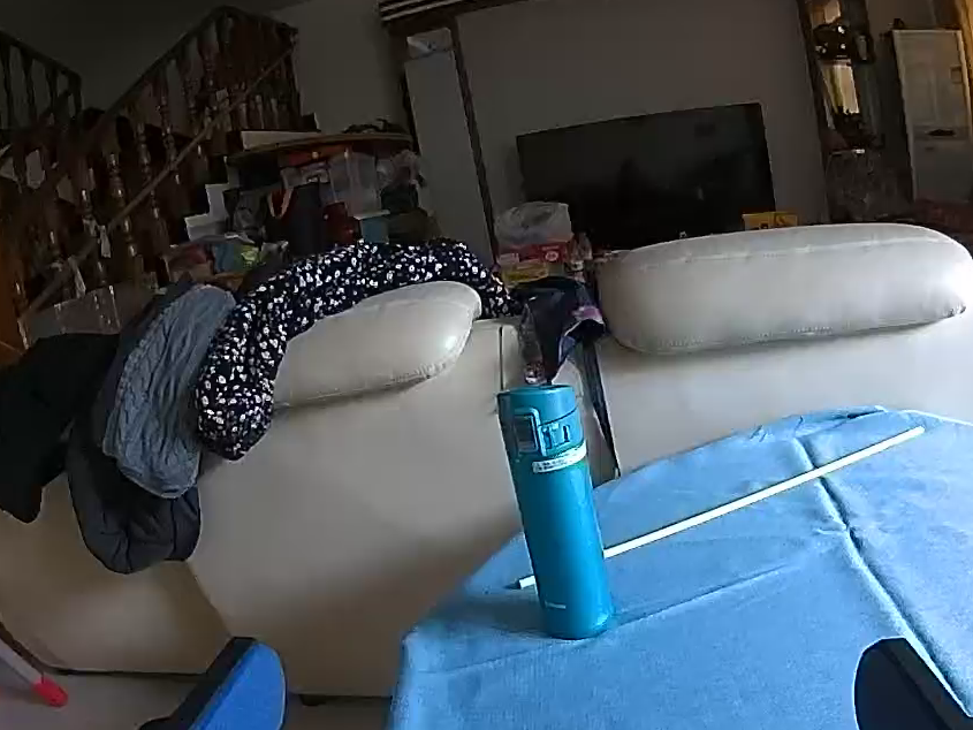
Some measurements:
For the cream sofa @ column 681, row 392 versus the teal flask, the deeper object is the cream sofa.
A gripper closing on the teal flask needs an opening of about 6.2 cm.
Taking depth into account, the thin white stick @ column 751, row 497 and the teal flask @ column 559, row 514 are 30.5 cm apart.
